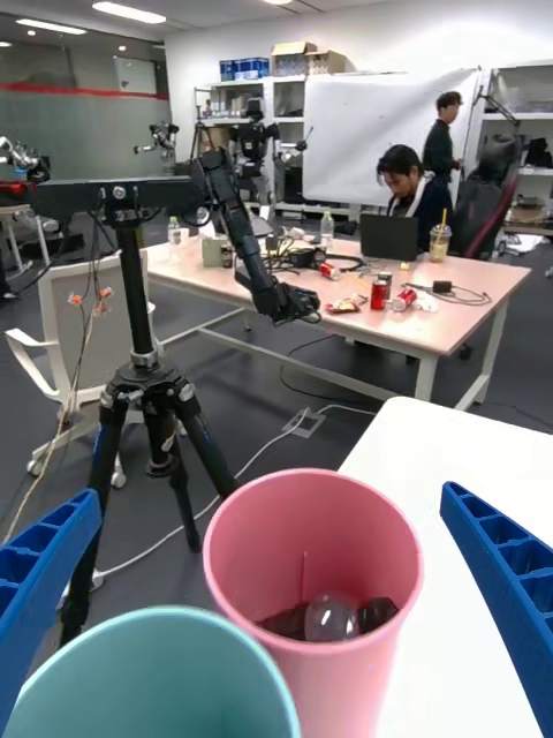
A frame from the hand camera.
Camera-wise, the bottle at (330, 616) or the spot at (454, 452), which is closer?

The bottle at (330, 616).

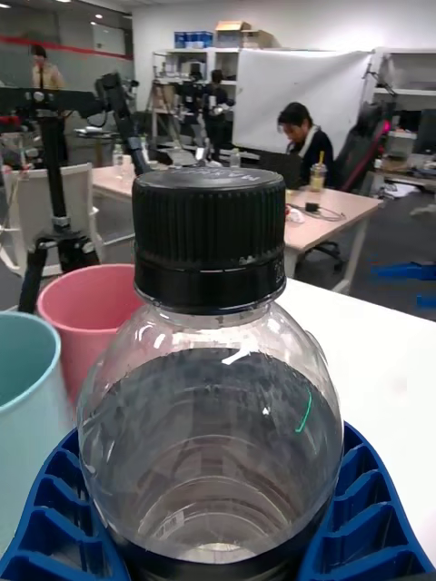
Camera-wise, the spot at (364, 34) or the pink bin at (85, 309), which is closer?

The pink bin at (85, 309).

